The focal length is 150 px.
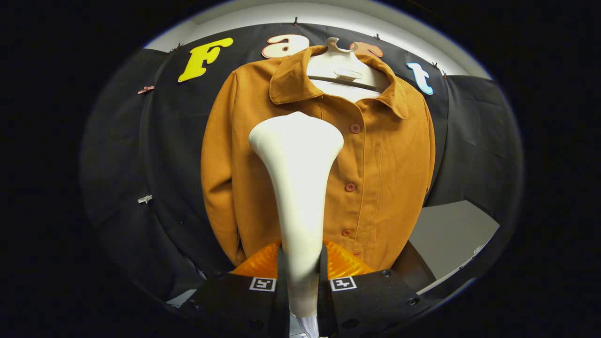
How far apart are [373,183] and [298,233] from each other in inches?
6.51

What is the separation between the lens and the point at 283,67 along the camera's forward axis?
165 mm

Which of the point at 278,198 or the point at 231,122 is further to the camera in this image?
the point at 231,122

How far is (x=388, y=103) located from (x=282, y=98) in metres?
0.145

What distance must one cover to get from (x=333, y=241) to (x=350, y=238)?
0.099 ft

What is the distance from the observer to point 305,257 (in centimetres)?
10.4

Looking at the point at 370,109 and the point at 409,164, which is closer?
the point at 370,109

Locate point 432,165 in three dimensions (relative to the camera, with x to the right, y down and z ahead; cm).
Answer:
(25.3, -2.3, 22.4)

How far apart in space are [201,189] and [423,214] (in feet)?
2.804

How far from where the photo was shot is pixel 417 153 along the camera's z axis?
0.215 metres

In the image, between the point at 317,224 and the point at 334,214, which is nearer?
the point at 317,224

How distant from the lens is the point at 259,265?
3.49 inches

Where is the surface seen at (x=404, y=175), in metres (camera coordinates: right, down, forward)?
(0.170, 0.001, 0.223)

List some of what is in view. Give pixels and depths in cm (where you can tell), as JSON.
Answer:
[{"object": "small white clip", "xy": [144, 199]}, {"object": "white garment steamer", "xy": [298, 188], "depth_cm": 11.0}, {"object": "black cloth wall", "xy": [155, 155]}, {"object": "white hanger", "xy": [339, 60]}, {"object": "orange-brown button-up shirt", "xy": [385, 179], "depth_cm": 22.2}]

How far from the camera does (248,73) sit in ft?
0.577

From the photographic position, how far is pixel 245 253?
0.752 feet

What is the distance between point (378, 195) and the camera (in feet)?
0.748

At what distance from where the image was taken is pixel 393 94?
169 millimetres
